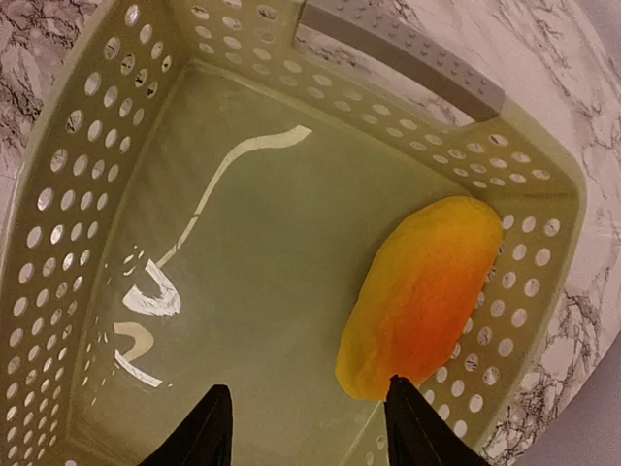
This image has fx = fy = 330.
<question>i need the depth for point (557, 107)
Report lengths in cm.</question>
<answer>20.1</answer>
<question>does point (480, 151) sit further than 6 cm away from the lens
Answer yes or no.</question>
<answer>Yes</answer>
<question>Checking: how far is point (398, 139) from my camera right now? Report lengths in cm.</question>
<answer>16.6</answer>
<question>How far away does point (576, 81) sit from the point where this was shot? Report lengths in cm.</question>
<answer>20.3</answer>
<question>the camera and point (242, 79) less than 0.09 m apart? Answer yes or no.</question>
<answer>No</answer>
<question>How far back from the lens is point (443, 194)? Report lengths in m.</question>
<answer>0.186</answer>
